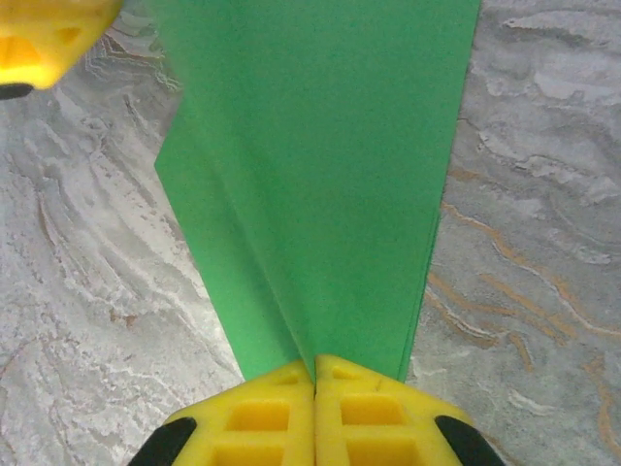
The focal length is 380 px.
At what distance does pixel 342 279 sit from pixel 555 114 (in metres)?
0.07

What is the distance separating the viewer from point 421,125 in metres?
0.11

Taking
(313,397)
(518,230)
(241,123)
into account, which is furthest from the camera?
(241,123)

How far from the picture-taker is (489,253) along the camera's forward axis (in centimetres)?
9.2

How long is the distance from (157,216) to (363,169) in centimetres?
7.3

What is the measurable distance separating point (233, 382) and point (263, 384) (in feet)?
0.11

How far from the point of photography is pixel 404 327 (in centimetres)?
9.4

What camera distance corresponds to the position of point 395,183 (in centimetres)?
10.4

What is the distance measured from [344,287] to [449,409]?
0.134 feet

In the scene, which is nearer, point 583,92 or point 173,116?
point 583,92

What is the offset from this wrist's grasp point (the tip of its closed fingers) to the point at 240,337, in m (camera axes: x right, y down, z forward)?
(-0.022, -0.006, 0.015)

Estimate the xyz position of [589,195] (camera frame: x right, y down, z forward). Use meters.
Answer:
(0.066, -0.009, 0.089)

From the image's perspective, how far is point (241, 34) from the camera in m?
0.14

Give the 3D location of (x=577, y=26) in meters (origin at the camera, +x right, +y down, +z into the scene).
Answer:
(0.071, -0.055, 0.100)

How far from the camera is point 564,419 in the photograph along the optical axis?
0.08m

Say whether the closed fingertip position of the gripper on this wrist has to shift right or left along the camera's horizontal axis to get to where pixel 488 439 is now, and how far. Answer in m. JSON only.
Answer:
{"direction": "right", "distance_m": 0.038}

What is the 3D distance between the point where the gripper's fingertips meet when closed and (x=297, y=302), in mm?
20

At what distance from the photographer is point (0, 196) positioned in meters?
0.16

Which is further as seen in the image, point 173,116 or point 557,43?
point 173,116

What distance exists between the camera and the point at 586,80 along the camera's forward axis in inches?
3.77

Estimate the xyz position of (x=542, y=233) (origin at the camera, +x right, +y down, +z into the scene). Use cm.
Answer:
(5.5, 0.0, 9.0)

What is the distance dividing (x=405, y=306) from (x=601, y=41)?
8.5cm

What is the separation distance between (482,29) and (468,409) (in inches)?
4.05

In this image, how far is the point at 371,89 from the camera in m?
0.11

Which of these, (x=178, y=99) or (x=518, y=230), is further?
(x=178, y=99)

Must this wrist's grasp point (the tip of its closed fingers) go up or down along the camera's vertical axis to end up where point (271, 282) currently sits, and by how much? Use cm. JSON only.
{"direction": "up", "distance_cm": 2.2}

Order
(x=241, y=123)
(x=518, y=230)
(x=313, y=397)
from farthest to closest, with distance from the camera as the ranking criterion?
(x=241, y=123), (x=518, y=230), (x=313, y=397)
